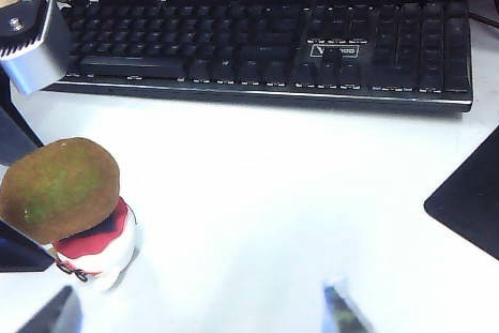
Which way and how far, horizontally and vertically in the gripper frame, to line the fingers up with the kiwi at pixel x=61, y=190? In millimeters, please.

It's 99mm left and 109mm down.

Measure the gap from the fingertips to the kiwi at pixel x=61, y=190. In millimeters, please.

The kiwi at pixel x=61, y=190 is 209mm away.

